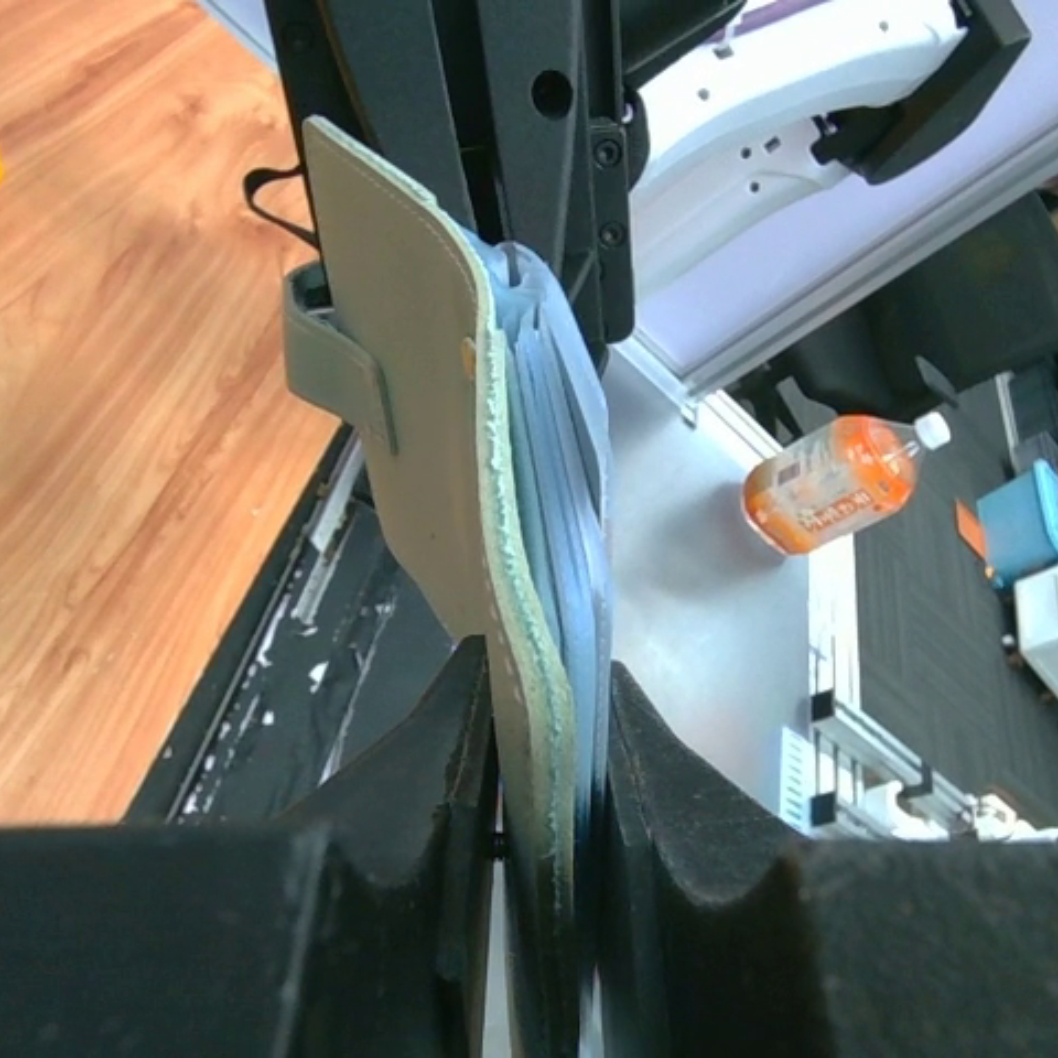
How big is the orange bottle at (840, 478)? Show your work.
Physical size ~ 20.6 cm
Edges: (752, 526), (944, 424)
Size in the image = sqrt((944 - 752)**2 + (526 - 424)**2) = 217 px
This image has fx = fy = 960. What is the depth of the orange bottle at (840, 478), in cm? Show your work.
Depth = focal length * physical size / size in the image = 960 * 20.6 / 217 = 91.1 cm
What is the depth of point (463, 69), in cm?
17.7
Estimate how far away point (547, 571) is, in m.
0.112
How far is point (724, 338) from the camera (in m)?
0.961
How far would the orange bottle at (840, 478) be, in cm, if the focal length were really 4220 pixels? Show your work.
Depth = focal length * physical size / size in the image = 4220 * 20.6 / 217 = 400.6 cm
